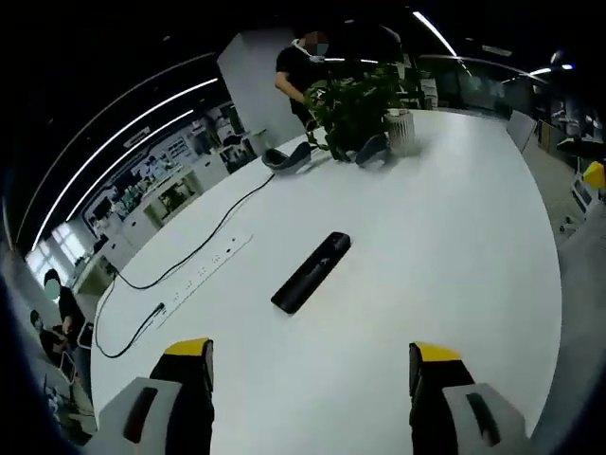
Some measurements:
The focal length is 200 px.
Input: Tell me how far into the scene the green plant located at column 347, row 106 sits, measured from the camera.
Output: 45.9cm.
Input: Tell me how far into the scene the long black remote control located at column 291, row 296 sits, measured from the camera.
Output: 26.5cm.
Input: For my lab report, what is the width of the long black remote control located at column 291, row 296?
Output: 4.1cm.
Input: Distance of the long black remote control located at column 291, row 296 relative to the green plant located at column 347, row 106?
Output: 50.7cm.
